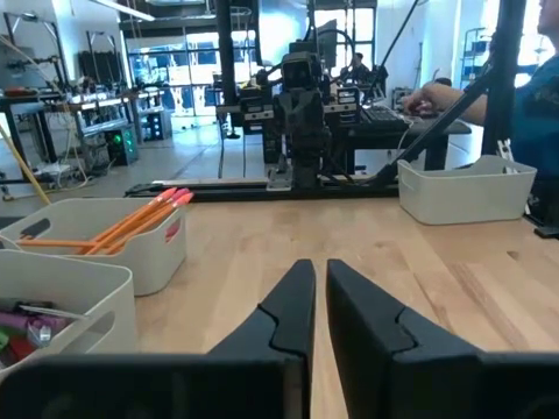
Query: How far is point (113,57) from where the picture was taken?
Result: 501.5 centimetres
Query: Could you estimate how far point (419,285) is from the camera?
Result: 43.9 centimetres
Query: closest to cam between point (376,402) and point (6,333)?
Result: Point (376,402)
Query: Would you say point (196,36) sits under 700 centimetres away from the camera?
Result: Yes
